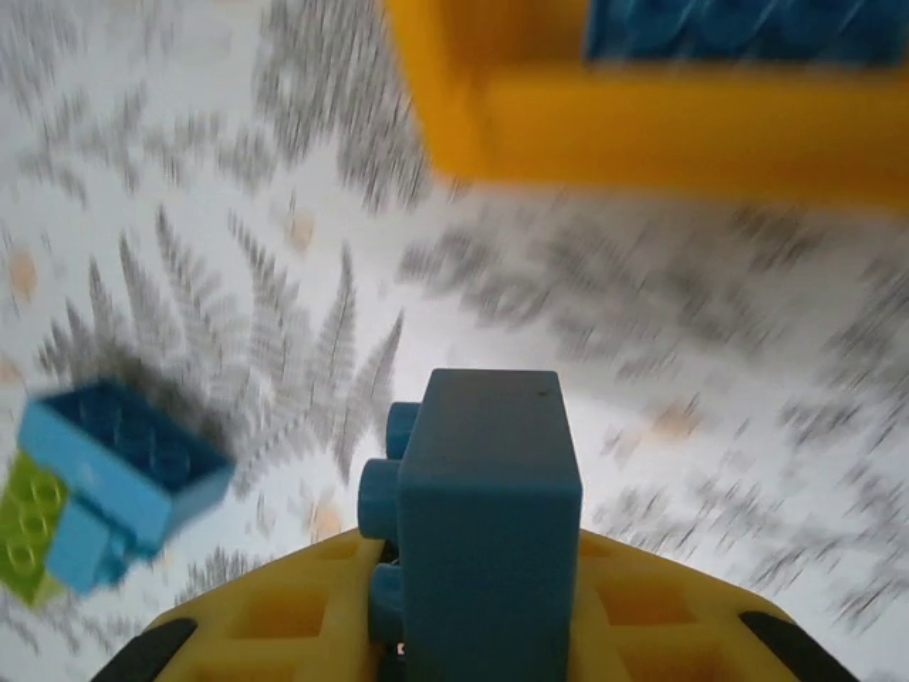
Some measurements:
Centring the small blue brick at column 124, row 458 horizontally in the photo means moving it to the right.
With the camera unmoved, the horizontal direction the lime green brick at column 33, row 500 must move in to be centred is right.
